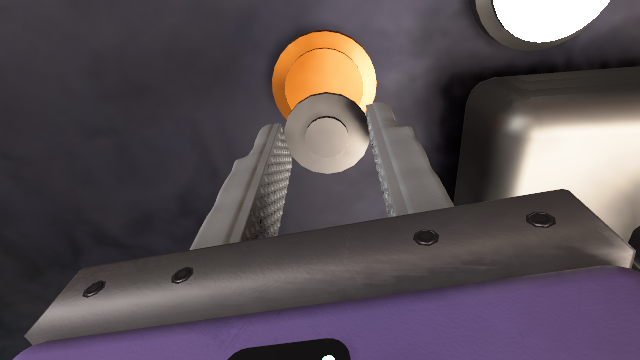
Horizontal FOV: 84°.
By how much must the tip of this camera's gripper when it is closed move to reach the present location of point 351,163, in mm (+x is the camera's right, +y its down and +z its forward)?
(13, 15, 5)

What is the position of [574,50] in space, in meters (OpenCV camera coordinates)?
(0.180, -0.092, 0.251)

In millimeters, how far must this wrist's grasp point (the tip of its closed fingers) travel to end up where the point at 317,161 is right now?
15

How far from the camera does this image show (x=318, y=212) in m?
0.326

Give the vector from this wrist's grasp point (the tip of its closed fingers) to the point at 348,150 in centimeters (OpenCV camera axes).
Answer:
(1.1, 0.8, 0.1)

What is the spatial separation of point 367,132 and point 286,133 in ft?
0.135

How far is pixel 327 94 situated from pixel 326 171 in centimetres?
4.2

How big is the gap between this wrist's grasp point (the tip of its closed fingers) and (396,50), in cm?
11.1

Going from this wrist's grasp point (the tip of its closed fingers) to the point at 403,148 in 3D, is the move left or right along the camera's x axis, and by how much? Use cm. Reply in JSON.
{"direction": "right", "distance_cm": 2.5}

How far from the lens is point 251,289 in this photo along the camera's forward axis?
66 millimetres

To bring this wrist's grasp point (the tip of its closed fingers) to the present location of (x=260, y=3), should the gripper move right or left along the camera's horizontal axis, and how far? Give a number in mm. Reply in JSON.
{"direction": "left", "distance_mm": 44}

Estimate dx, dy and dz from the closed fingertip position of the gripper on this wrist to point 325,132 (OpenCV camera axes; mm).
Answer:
(-1, 0, -7)

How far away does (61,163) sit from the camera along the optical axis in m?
0.307

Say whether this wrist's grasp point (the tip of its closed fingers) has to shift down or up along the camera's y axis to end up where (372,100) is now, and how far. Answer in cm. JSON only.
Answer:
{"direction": "up", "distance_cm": 3.5}

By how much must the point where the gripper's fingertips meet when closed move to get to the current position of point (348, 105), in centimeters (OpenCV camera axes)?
(1.0, -1.3, -1.1)

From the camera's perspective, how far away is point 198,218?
33.3cm

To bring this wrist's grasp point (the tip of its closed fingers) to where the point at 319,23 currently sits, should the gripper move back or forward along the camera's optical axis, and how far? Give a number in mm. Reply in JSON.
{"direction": "forward", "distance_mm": 62}

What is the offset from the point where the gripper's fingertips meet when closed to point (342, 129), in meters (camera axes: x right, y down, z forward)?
(0.007, -0.002, -0.008)

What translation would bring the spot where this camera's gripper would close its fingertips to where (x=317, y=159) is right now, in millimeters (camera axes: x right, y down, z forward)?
(-5, 12, 4)

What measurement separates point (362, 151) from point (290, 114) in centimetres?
4.2
